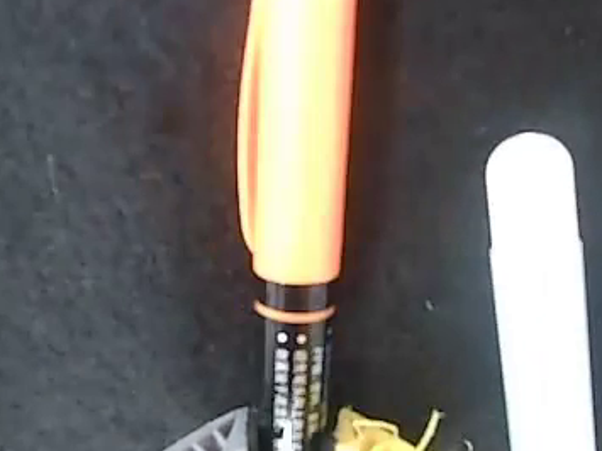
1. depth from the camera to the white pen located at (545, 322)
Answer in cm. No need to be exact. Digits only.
13
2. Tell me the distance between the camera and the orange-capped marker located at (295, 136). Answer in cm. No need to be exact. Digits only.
12
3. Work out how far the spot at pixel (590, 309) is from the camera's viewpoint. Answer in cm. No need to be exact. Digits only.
13
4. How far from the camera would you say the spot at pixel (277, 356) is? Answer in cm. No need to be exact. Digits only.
12
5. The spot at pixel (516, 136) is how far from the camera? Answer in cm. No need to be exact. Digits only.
12
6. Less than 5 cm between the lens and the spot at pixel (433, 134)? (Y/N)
N
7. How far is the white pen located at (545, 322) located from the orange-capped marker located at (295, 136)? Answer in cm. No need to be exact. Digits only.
5
